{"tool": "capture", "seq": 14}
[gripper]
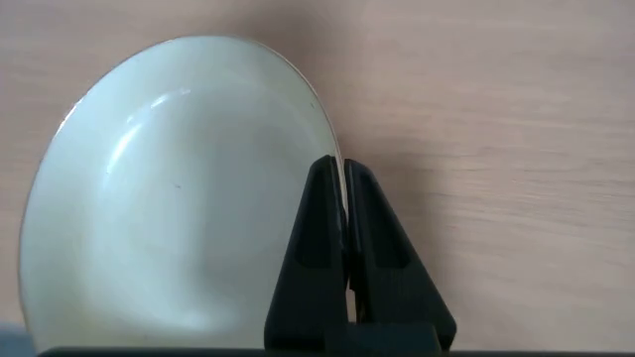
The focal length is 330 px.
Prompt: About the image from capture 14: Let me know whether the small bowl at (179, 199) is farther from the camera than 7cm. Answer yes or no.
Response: Yes.

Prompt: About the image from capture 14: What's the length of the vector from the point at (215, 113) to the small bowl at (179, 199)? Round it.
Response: Roughly 5cm in a straight line.

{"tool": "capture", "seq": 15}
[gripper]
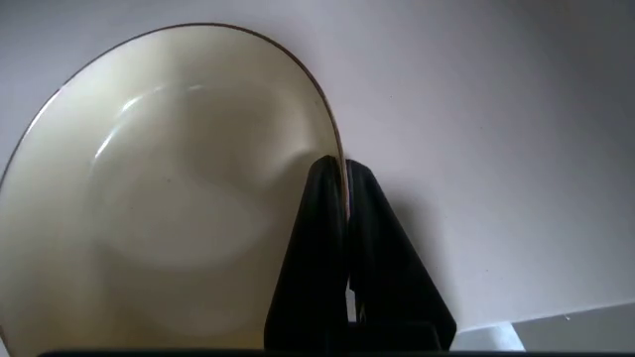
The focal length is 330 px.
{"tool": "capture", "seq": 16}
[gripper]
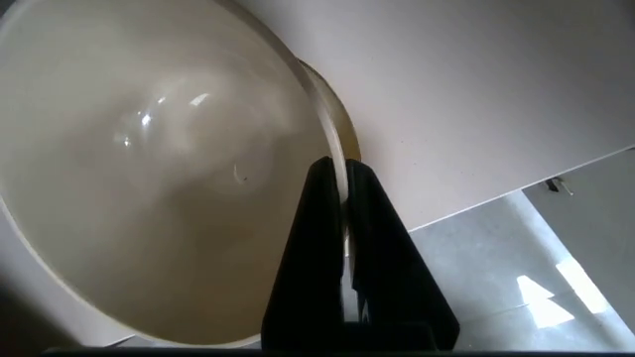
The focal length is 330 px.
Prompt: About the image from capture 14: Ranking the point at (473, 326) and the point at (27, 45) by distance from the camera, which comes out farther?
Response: The point at (27, 45) is more distant.

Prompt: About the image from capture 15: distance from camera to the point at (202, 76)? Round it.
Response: Close to 16cm.

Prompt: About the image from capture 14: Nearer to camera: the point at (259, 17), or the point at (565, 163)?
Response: Pretty sure it's the point at (565, 163).

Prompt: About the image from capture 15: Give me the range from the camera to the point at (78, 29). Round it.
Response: Estimated at 20cm.

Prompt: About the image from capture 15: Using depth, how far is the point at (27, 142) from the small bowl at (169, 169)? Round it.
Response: It comes to 6cm.

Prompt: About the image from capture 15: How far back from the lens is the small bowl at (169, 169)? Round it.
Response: About 17cm.

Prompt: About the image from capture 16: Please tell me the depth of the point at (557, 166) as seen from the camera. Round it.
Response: That's 17cm.

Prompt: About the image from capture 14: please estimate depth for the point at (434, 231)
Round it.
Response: Somewhere near 14cm.

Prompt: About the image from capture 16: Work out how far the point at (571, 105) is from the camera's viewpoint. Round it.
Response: Looks like 16cm.

